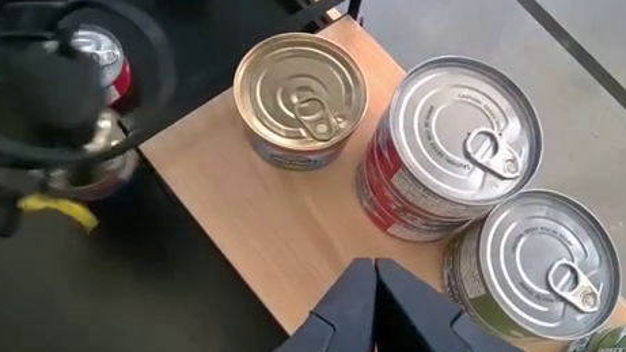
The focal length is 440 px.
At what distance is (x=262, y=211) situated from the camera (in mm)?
309

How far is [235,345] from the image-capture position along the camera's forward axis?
1.328 ft

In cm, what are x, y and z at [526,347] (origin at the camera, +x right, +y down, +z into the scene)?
(14.3, 11.4, 27.9)

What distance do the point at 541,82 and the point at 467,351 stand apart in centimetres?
177.2

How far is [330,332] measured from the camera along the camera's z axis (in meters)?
0.066

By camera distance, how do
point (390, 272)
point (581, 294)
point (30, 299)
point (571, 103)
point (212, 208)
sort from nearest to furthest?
point (390, 272), point (581, 294), point (212, 208), point (30, 299), point (571, 103)

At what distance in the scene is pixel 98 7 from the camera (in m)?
0.522

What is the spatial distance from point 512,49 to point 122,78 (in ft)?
5.050

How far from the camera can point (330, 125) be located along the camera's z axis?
285 mm

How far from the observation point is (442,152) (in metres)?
0.230

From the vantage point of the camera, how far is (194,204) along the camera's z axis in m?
0.304

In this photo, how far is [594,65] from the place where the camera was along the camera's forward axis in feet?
5.381

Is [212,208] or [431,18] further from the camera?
[431,18]

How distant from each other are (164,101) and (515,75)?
4.739 ft

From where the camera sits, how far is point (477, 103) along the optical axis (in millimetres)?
244

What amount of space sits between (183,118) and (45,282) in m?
0.226

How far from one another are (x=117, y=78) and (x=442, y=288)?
0.376 m

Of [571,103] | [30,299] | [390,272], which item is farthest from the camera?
[571,103]

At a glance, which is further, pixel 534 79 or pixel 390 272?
pixel 534 79

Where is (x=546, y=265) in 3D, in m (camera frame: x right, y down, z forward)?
(0.133, 0.051, 0.240)

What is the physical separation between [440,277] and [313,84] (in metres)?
0.157

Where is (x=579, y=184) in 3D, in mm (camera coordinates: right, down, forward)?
(911, 27, 1449)

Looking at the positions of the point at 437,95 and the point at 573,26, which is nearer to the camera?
the point at 437,95
